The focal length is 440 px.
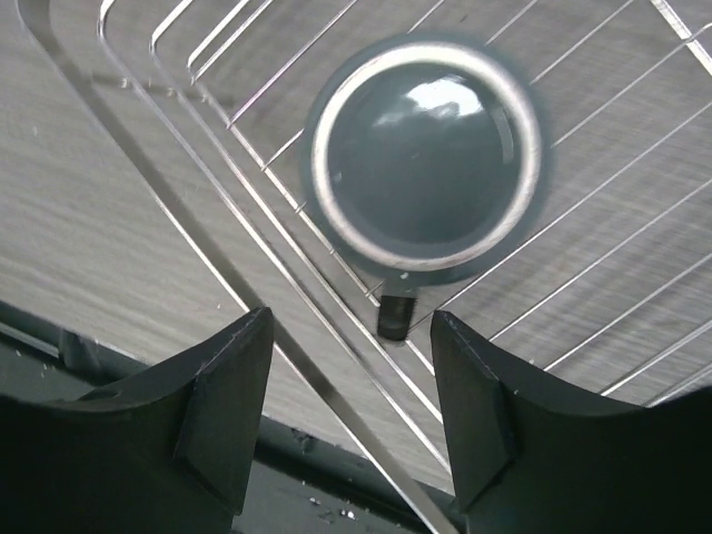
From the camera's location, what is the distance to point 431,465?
0.888 feet

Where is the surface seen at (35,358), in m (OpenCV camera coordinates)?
(-0.229, 0.065, 0.306)

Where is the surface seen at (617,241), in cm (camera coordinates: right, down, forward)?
(14.3, -1.3, 23.8)

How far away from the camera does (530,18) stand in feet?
0.750

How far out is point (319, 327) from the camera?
26.9 cm

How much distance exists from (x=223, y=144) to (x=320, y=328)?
0.127 metres

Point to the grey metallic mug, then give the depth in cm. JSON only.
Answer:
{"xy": [422, 156], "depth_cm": 14.0}

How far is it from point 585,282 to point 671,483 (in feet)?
0.739

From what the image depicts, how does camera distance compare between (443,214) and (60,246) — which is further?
(60,246)

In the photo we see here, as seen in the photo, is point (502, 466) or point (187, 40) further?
point (187, 40)

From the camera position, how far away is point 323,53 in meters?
0.247

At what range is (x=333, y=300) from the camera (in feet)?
0.871

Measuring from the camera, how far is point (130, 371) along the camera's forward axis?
0.995ft

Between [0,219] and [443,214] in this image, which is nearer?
[443,214]

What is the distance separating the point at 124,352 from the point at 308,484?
6.01 inches

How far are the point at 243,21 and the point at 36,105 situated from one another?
0.148m

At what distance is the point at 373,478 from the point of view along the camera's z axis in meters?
0.286

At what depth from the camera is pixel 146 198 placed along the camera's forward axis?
27.5cm
